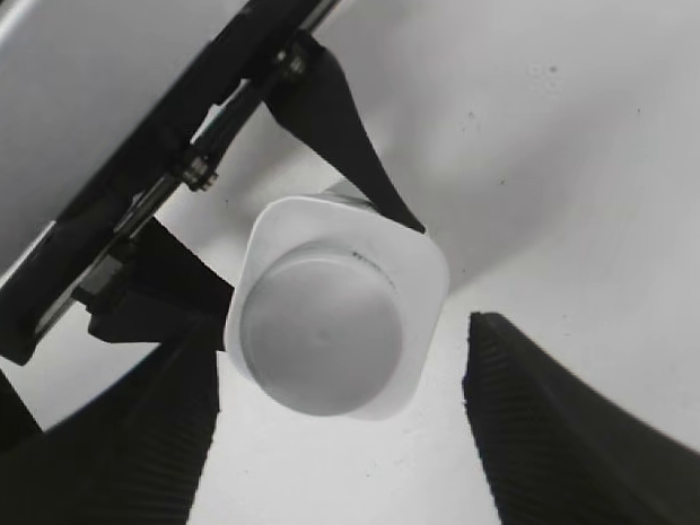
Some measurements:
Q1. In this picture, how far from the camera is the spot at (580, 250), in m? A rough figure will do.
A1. Approximately 0.24m.

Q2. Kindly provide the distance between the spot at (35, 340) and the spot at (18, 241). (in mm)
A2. Looks like 107mm.

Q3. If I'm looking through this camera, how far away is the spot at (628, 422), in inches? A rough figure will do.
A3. 3in from the camera.

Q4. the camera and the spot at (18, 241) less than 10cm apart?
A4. Yes.

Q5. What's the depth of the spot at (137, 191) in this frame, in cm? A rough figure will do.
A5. I'd say 14cm.

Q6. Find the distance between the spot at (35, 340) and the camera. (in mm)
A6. Looks like 174mm.

